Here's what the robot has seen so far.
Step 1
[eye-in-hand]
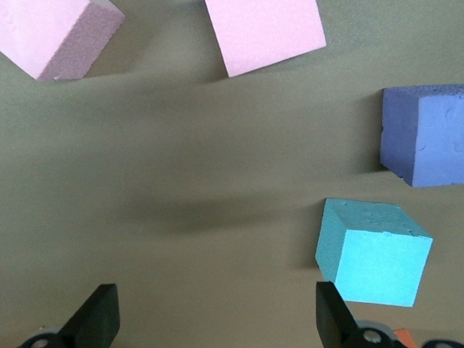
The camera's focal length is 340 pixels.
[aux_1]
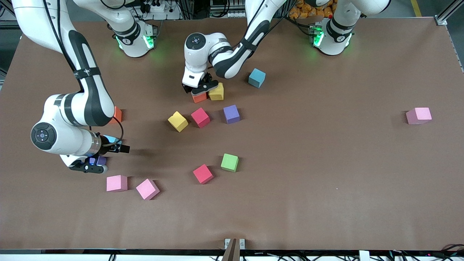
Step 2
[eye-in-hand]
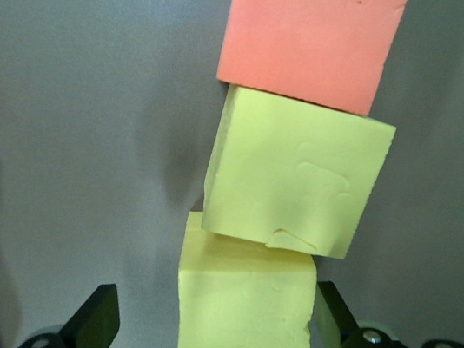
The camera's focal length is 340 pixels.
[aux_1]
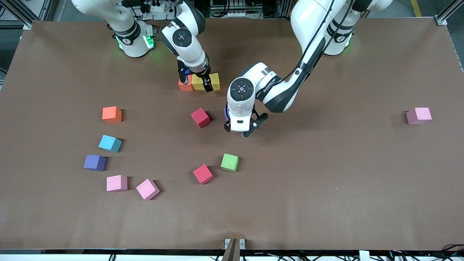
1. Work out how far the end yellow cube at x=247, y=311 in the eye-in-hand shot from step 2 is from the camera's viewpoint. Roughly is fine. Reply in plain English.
The range from the camera to the end yellow cube at x=247, y=311 in the eye-in-hand shot from step 2 is 0.14 m.
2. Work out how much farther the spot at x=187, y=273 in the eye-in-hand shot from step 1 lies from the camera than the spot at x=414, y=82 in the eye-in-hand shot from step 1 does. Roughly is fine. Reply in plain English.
The spot at x=187, y=273 in the eye-in-hand shot from step 1 is farther from the camera than the spot at x=414, y=82 in the eye-in-hand shot from step 1 by 0.06 m.
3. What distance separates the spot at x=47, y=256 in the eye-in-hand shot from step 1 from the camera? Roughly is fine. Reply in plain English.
The camera sees the spot at x=47, y=256 in the eye-in-hand shot from step 1 at a depth of 0.31 m.
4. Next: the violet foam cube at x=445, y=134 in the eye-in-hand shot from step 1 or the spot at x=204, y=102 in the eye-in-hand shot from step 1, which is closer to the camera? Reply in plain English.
Between the violet foam cube at x=445, y=134 in the eye-in-hand shot from step 1 and the spot at x=204, y=102 in the eye-in-hand shot from step 1, the one closer to the camera is the violet foam cube at x=445, y=134 in the eye-in-hand shot from step 1.
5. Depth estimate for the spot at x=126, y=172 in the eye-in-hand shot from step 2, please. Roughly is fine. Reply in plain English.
Along the camera's viewing axis, the spot at x=126, y=172 in the eye-in-hand shot from step 2 is 0.19 m out.
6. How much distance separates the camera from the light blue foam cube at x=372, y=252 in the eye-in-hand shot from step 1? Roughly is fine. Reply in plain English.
The range from the camera to the light blue foam cube at x=372, y=252 in the eye-in-hand shot from step 1 is 0.23 m.
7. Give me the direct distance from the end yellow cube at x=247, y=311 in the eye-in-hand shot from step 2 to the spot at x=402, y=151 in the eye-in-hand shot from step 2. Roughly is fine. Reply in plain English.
The actual distance between the end yellow cube at x=247, y=311 in the eye-in-hand shot from step 2 and the spot at x=402, y=151 in the eye-in-hand shot from step 2 is close to 0.12 m.
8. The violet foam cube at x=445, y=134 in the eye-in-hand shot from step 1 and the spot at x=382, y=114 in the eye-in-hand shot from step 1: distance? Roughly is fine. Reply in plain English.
The segment joining the violet foam cube at x=445, y=134 in the eye-in-hand shot from step 1 and the spot at x=382, y=114 in the eye-in-hand shot from step 1 has a length of 0.06 m.
